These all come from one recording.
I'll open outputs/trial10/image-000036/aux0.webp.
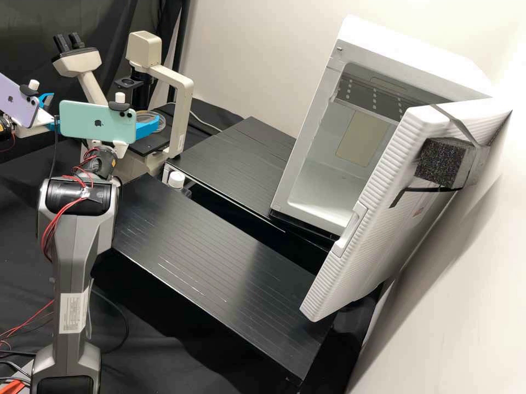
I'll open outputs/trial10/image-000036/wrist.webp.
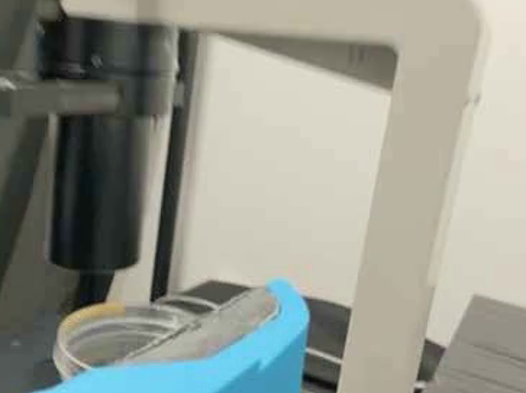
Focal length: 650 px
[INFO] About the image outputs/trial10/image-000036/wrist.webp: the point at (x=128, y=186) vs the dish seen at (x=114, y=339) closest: The point at (x=128, y=186).
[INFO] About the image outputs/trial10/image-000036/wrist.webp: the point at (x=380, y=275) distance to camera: 22.7 centimeters.
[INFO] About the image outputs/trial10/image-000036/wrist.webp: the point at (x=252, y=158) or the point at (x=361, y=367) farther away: The point at (x=252, y=158).
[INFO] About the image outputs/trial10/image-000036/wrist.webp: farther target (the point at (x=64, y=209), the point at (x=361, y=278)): The point at (x=64, y=209).
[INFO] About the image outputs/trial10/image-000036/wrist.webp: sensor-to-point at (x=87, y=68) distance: 26.0 centimeters.
